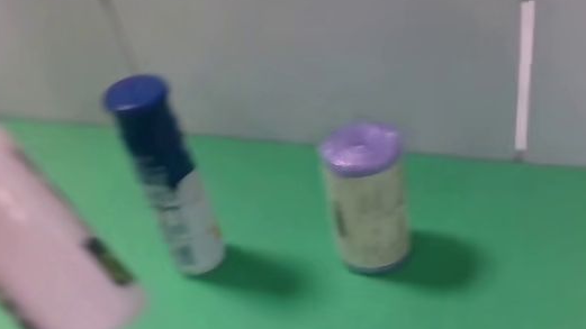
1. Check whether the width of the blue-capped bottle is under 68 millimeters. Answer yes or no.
yes
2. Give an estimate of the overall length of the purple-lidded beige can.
117 millimeters
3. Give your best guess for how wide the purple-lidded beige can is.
58 millimeters
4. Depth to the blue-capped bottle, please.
495 millimeters
